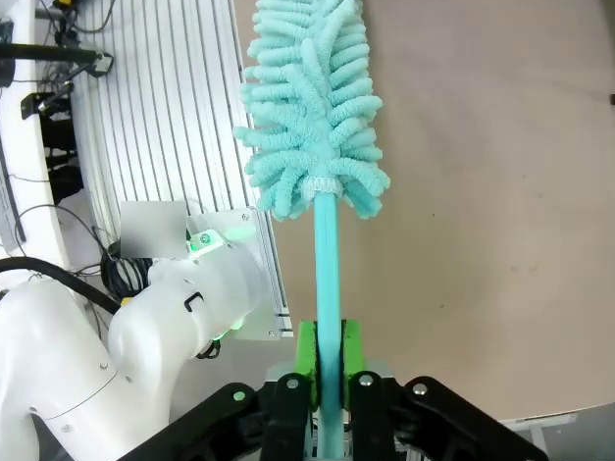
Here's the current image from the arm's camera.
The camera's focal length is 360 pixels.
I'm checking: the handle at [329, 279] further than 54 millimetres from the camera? Yes
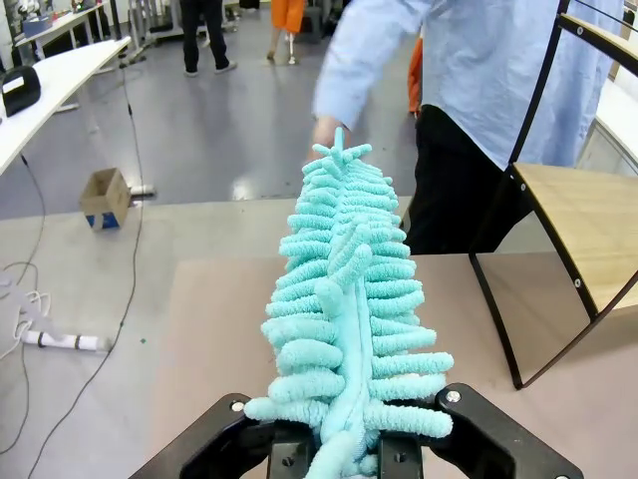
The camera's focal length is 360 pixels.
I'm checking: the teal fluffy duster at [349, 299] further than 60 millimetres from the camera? Yes
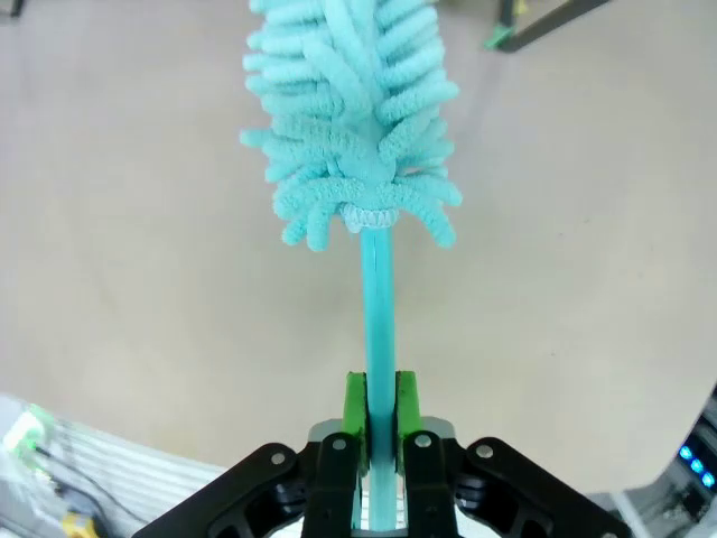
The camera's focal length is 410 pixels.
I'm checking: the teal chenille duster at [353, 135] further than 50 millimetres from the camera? Yes
